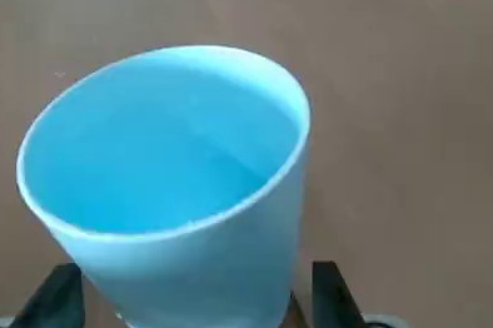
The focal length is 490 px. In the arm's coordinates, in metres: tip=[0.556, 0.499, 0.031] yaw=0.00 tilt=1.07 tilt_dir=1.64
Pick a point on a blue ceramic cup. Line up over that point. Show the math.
Blue ceramic cup: pixel (163, 170)
Where the gripper would land: (212, 318)
Error right in the picture ≈ -0.011 m
Error up in the picture ≈ 0.030 m
Picture right, in the arm's axes = (cos(yaw), sin(yaw)) = (cos(0.00), sin(0.00)) = (1.000, 0.000)
Picture up, in the arm's axes = (-sin(yaw), cos(yaw)) = (0.000, 1.000)
Move = error right · picture right + error up · picture up = -0.011 · (1.000, 0.000) + 0.030 · (0.000, 1.000) = (-0.011, 0.030) m
New position = tip + move = (0.556, 0.499) + (-0.011, 0.030) = (0.545, 0.529) m
Length of the move = √((-0.011)² + 0.030²) = 0.032 m
Already lined up (within 0.02 m)? 0.032 ≥ 0.02, so no
